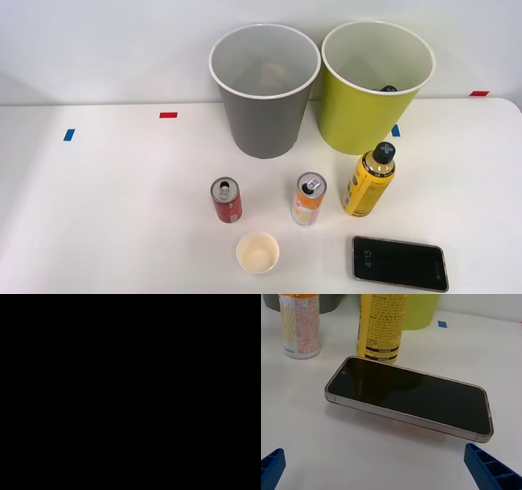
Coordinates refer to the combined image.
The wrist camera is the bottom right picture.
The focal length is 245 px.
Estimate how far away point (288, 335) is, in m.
0.33
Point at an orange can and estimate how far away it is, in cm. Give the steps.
Location: (297, 304)
Edges: (280, 304), (319, 304)
Span in pixels = 319 − 280 = 39 px
Actual span ≈ 4.9 cm
Depth = focal length × actual span / span in pixels = 245 × 4.9 / 39 = 30.8 cm
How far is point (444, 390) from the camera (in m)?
0.26
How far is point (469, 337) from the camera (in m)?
0.49
